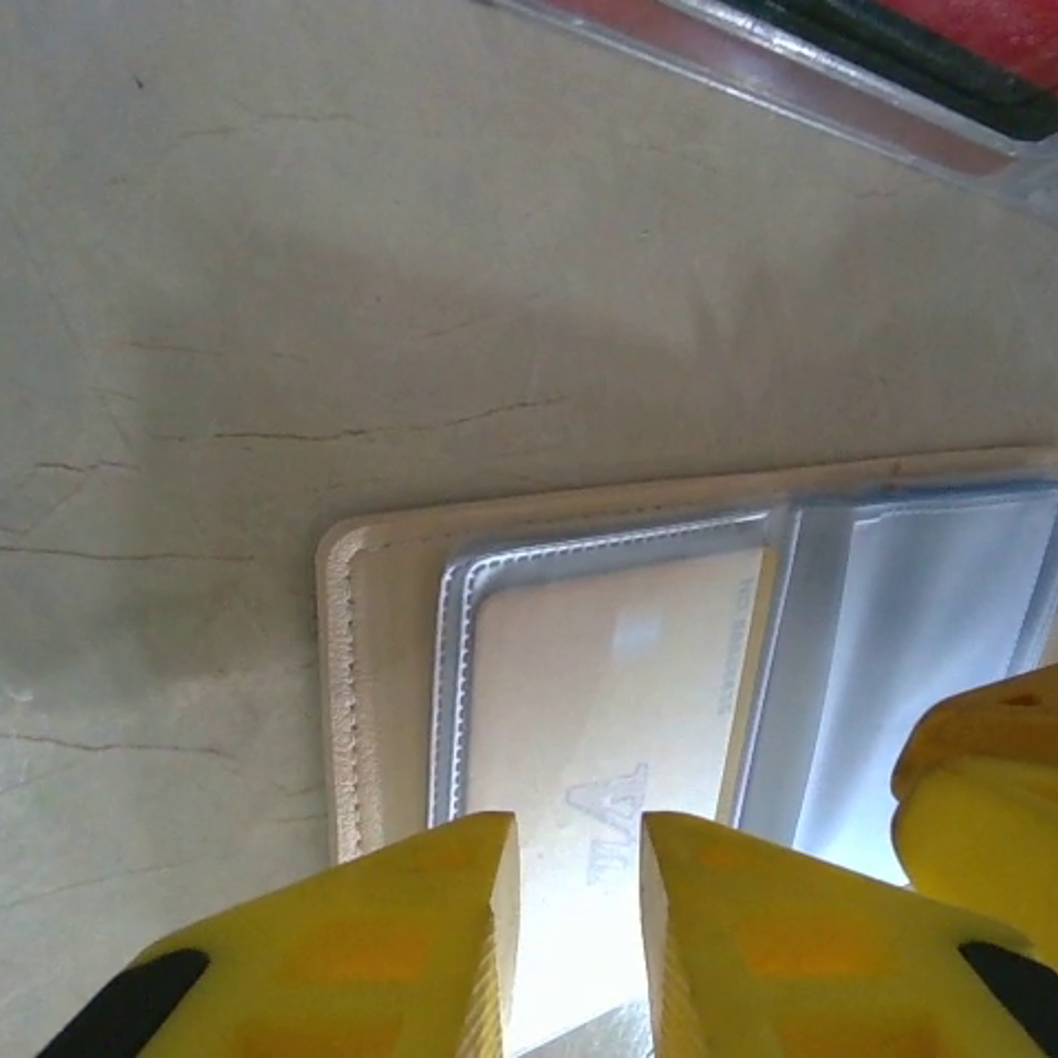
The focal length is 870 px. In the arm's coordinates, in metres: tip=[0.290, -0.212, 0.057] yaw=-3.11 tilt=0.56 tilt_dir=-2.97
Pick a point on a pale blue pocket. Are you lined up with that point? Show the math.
Pale blue pocket: pixel (915, 640)
Where the gripper would land: (437, 698)
Offset right in the picture ≈ 0.099 m
Offset up in the picture ≈ -0.018 m (measured in the arm's xy plane; from this camera angle, the point appears above the landing spot)
Picture right, in the arm's axes = (cos(yaw), sin(yaw)) = (cos(-3.11), sin(-3.11)) = (-1.000, -0.032)
Picture up, in the arm's axes = (-sin(yaw), cos(yaw)) = (0.032, -1.000)
Move = offset right × picture right + offset up × picture up = 0.099 × (-1.000, -0.032) + (-0.018) × (0.032, -1.000) = (-0.100, 0.015) m
Goal = tip + move = (0.290, -0.212) + (-0.100, 0.015) = (0.190, -0.197) m
Length of the move = √((-0.100)² + 0.015²) = 0.101 m
Lined up (within 0.02 m)? 0.101 ≥ 0.02, so no
